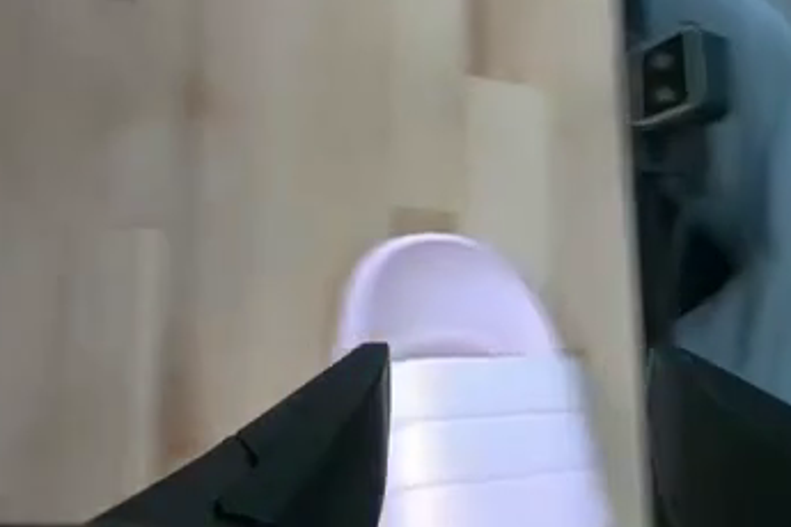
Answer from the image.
(1) Please estimate how far the pink slide lies ahead of the gripper tips along its pointing axis. Tell me briefly.
Solution: Close to 128 mm.
(2) What would it take, sideways and vertically, for the arm to point at the pink slide? Answer in a sentence.
Solution: Move 0 mm left and 128 mm down to align with the pink slide.
